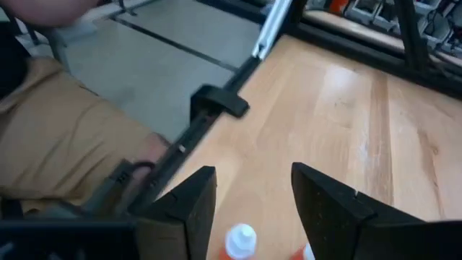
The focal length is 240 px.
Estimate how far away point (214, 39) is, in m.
2.04
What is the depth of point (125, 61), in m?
1.60
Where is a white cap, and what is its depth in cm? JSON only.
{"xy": [241, 235], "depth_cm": 12.9}
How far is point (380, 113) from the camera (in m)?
0.30
